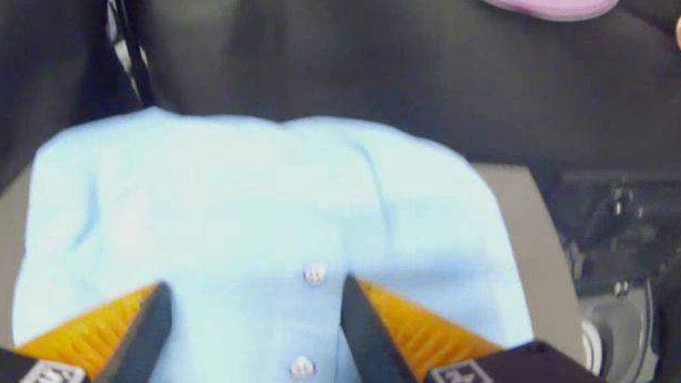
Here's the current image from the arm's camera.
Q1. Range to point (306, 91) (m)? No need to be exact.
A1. 0.44 meters

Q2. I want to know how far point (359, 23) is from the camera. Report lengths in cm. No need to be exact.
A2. 36 centimeters

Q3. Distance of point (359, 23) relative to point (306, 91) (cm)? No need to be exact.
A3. 12 centimeters

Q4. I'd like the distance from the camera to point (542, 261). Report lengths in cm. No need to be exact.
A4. 19 centimeters

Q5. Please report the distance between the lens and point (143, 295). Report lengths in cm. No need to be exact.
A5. 12 centimeters

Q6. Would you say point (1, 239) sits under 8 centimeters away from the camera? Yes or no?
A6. No

